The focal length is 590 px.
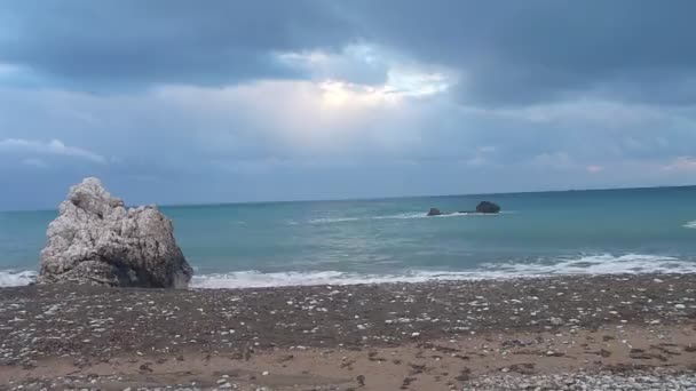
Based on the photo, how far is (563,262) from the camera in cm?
3067

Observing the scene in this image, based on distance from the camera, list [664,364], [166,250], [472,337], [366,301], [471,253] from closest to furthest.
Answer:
[664,364] < [472,337] < [366,301] < [166,250] < [471,253]

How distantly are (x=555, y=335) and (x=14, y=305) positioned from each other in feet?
45.4

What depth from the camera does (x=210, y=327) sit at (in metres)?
13.6

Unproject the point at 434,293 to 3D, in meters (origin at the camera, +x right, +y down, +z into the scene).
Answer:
(2.49, 2.81, 16.88)

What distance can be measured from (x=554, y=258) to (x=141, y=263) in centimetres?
2157

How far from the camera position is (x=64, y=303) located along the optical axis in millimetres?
15953

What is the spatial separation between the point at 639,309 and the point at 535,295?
263 cm

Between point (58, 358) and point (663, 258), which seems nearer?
point (58, 358)

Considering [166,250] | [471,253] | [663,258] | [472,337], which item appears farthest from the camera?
[471,253]

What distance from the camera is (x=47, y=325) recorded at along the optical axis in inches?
547

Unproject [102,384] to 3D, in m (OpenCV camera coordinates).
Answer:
(-4.27, 3.29, 10.20)

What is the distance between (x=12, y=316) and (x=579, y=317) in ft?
45.6

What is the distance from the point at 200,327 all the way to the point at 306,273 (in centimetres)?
1633

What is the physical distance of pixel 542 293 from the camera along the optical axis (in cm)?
1630

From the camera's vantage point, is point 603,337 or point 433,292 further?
point 433,292

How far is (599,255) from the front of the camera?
110 ft

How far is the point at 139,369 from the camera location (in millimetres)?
11055

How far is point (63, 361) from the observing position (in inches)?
458

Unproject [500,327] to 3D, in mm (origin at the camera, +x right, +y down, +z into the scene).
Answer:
(3435, 2972, 13188)

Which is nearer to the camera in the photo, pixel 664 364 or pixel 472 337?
pixel 664 364

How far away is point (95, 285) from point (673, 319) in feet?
59.6

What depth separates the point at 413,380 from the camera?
10.1 metres
